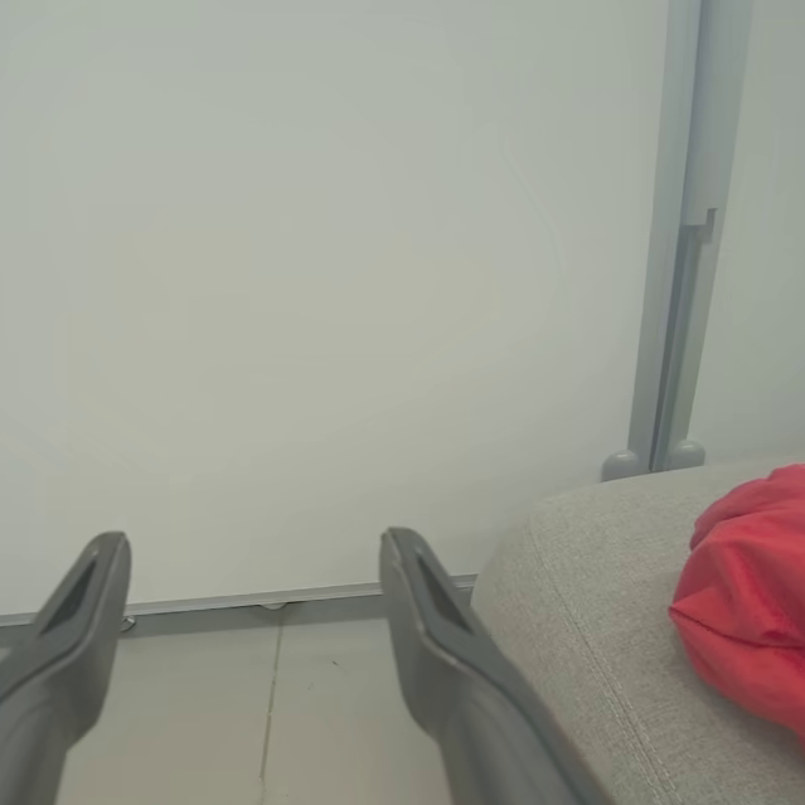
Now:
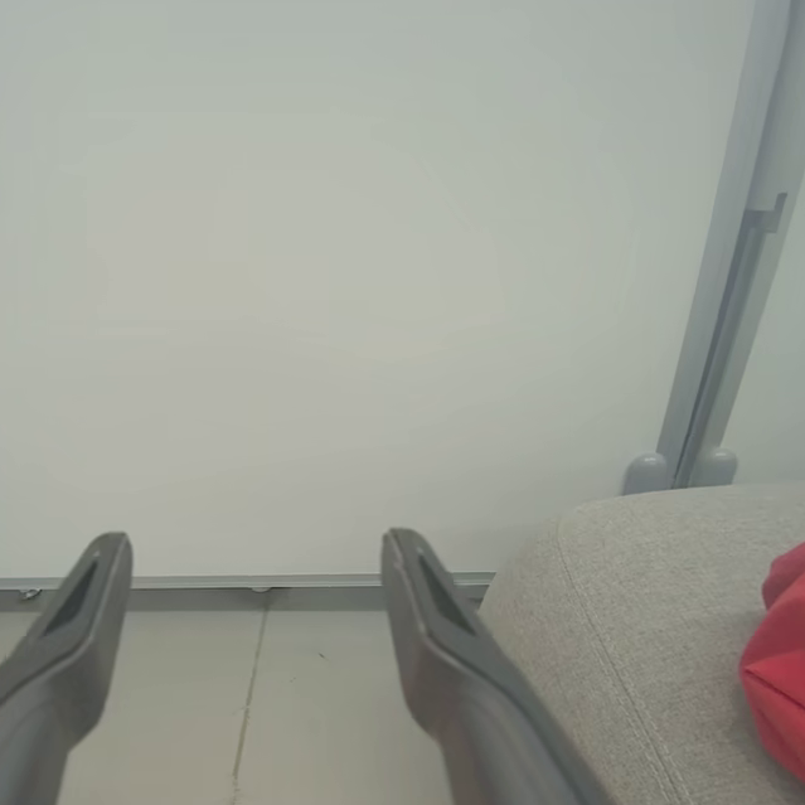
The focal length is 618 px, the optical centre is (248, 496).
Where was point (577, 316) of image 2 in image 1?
[540, 331]
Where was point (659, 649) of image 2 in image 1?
[613, 607]
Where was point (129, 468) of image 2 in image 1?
[144, 499]
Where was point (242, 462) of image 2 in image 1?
[248, 487]
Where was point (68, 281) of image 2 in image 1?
[80, 335]
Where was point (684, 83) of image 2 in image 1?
[611, 122]
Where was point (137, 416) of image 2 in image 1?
[149, 451]
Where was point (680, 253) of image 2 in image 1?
[627, 268]
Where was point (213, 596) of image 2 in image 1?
[230, 617]
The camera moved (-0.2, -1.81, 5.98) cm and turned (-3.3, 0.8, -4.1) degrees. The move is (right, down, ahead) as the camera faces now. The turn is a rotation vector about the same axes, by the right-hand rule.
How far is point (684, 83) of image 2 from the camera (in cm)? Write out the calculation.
Same point in image 1: (611, 122)
Lens distortion: too large to triangulate
Estimated depth ≈ 50.5 cm
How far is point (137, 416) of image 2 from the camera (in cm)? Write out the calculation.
Same point in image 1: (149, 451)
Lens distortion: small
Without the rotation = (149, 451) rotated by (3.3, -0.8, 4.1) degrees = (144, 408)
Disparity in y = 408 - 416 = -8 px, too small to triangulate
Estimated depth ≈ 72.0 cm
